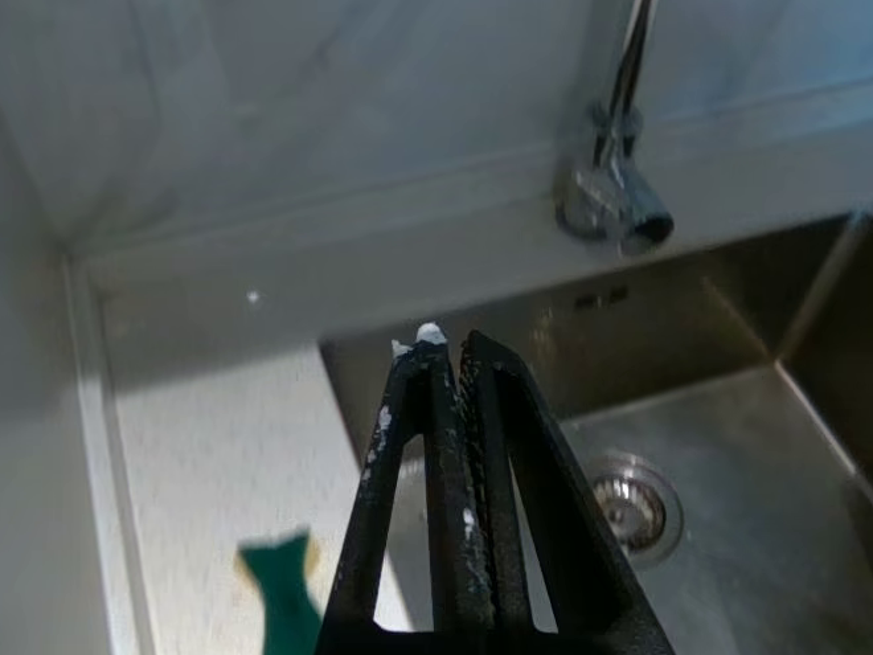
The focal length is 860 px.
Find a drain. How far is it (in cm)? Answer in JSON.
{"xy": [636, 499], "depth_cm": 81.8}
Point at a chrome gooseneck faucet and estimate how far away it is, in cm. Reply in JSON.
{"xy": [607, 197], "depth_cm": 68.8}
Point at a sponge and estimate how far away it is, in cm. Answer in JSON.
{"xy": [271, 561], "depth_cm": 55.3}
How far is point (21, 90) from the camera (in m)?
0.558
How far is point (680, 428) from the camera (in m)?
0.851
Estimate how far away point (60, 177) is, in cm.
61.3
